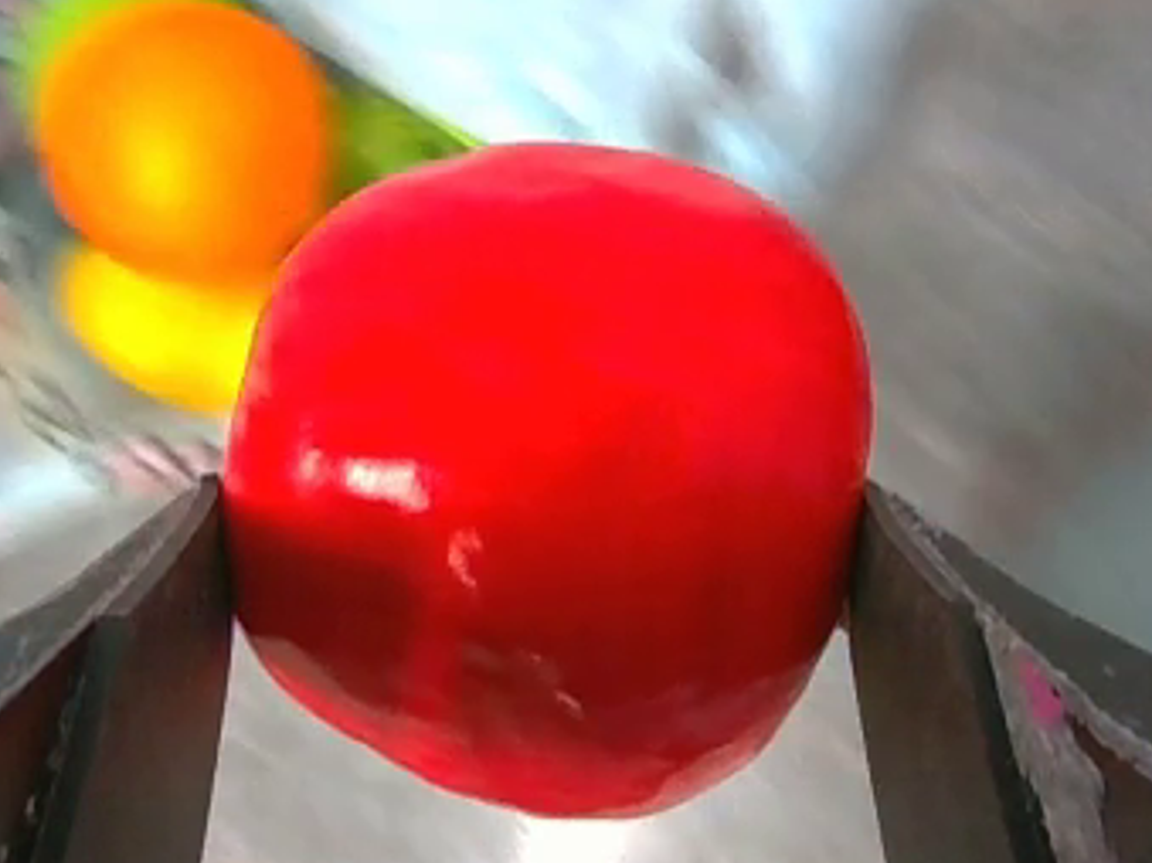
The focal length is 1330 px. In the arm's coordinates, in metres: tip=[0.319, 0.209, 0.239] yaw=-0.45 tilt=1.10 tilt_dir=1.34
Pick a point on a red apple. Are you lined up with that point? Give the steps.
Red apple: at (545, 477)
Spot straight below the gripper: (547, 524)
Offset right in the picture: about 0.011 m
Offset up in the picture: about 0.003 m
Picture right, in the arm's axes = (cos(yaw), sin(yaw)) = (cos(-0.45), sin(-0.45)) = (0.900, -0.435)
Picture up, in the arm's axes = (-sin(yaw), cos(yaw)) = (0.435, 0.900)
Move = offset right * picture right + offset up * picture up = 0.011 * (0.900, -0.435) + 0.003 * (0.435, 0.900) = (0.011, -0.002) m
Goal = tip + move = (0.319, 0.209) + (0.011, -0.002) = (0.330, 0.207) m
Distance to move = sqrt(0.011^2 + (-0.002)^2) = 0.011 m
Lined up (within 0.02 m)? 0.011 < 0.02, so yes
